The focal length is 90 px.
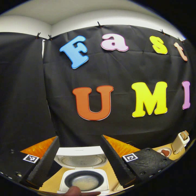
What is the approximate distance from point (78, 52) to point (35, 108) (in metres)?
0.63

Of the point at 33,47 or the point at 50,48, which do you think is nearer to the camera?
the point at 33,47

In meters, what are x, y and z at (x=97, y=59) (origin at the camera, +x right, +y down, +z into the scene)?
(0.008, -0.340, 0.620)

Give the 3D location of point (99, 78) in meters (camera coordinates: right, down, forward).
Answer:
(0.010, -0.162, 0.635)

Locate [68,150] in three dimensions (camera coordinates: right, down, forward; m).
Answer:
(-0.090, 0.202, 0.231)

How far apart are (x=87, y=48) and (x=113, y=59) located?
239 mm

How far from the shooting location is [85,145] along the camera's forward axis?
63.8 cm

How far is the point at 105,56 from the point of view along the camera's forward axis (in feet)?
1.99

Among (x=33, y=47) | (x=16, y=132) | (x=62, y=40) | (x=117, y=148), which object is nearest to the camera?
(x=117, y=148)

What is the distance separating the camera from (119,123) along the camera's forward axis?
615mm

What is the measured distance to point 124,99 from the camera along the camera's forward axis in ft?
1.99

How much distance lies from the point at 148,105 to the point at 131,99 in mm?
155

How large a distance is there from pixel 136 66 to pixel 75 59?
48.1 cm

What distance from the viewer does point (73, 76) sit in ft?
2.15

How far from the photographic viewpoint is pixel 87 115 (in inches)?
25.90

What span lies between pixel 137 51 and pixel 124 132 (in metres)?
0.71

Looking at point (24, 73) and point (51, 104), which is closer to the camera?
point (24, 73)

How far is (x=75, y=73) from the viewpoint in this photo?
651 mm

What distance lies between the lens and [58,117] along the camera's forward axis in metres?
0.68

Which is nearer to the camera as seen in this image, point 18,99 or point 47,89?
point 18,99

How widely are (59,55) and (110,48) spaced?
45.2 cm

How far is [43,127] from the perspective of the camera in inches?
23.26

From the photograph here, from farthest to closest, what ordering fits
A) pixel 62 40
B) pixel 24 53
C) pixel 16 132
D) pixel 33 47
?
pixel 62 40
pixel 33 47
pixel 24 53
pixel 16 132
